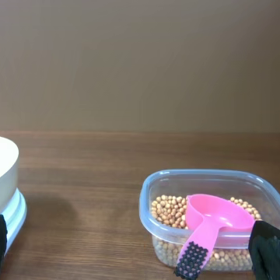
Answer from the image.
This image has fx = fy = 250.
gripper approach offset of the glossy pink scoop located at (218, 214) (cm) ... 17.5
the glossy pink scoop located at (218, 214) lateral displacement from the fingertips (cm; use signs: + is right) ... 11.0
